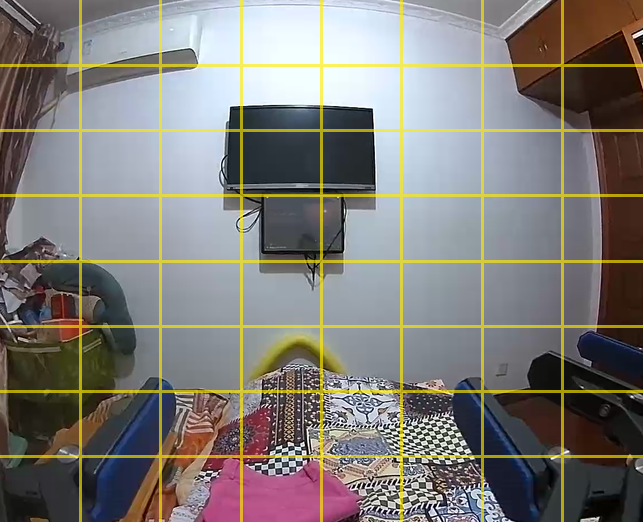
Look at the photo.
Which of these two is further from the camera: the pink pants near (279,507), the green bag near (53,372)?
the green bag
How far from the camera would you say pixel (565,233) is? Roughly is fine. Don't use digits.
one hundred ninety-two centimetres
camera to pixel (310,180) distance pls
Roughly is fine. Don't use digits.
one hundred sixty-five centimetres
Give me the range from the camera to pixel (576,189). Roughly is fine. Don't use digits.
one hundred ninety-two centimetres
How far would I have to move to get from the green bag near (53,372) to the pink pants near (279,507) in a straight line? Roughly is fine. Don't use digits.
one hundred thirty-four centimetres
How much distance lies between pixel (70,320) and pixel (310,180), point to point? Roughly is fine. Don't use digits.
one hundred thirty-three centimetres
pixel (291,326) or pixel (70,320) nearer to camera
pixel (70,320)
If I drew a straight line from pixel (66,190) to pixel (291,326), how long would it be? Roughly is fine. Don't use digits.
one hundred fifty-one centimetres
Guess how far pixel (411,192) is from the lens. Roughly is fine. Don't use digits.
one hundred seventy-eight centimetres
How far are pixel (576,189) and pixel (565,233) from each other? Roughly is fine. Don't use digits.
thirty-five centimetres
